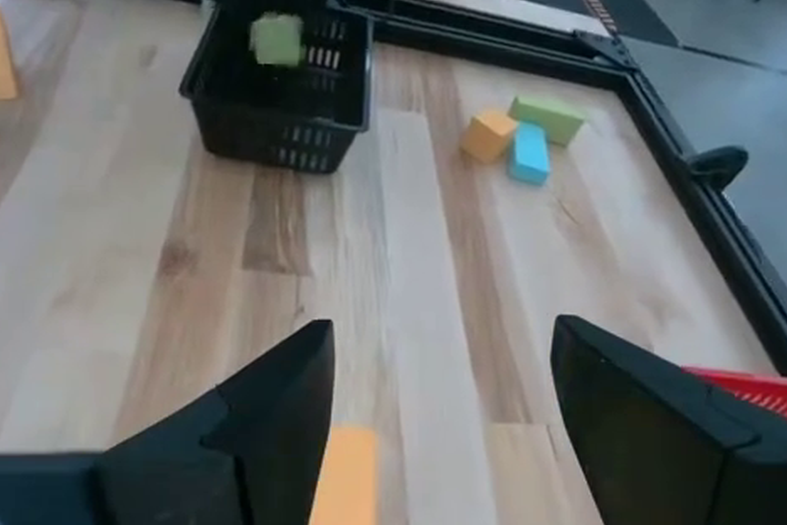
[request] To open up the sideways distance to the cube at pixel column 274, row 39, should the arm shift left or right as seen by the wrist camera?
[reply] Right.
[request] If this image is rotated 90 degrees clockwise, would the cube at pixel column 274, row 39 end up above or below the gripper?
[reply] Above.
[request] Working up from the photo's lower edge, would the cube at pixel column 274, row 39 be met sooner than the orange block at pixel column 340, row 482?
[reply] No.
